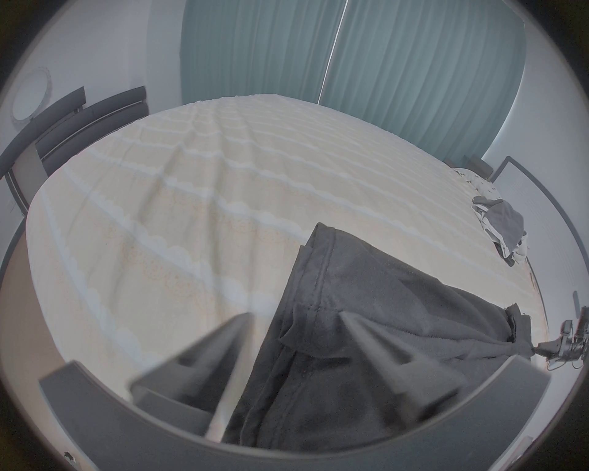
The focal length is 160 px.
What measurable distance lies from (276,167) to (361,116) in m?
1.460

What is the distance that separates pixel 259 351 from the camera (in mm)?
85

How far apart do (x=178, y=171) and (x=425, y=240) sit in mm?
360

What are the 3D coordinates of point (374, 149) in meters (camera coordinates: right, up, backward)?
(0.245, 0.264, -0.419)

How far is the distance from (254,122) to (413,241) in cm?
42.9

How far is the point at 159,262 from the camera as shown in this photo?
102 millimetres

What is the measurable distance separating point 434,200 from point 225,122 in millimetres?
542

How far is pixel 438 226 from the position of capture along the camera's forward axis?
230 millimetres

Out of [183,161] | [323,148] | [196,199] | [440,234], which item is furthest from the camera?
[323,148]

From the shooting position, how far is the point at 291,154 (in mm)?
256

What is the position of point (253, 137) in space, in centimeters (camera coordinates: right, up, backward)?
(-7.8, 19.0, -27.5)

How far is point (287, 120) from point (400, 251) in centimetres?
46.2

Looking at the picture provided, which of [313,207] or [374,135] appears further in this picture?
[374,135]

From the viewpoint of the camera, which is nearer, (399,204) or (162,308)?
(162,308)

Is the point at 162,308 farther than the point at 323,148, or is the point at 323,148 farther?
the point at 323,148

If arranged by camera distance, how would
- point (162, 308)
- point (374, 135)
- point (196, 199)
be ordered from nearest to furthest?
point (162, 308), point (196, 199), point (374, 135)

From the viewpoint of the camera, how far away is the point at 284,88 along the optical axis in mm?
1112

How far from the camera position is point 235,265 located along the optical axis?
0.383 feet

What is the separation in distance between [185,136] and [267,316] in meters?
0.346

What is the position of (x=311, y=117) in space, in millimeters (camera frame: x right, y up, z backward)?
(68, 442, -513)

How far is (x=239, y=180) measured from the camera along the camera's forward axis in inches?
7.17

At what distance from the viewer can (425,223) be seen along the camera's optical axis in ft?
0.729

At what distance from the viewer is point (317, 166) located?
247 mm
